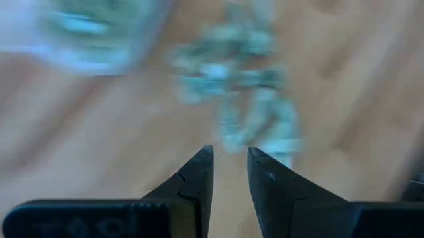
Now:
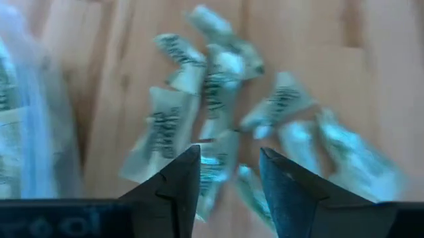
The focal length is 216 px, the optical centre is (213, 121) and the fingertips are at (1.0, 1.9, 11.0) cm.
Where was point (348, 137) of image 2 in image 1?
[289, 114]
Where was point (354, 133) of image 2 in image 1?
[295, 112]
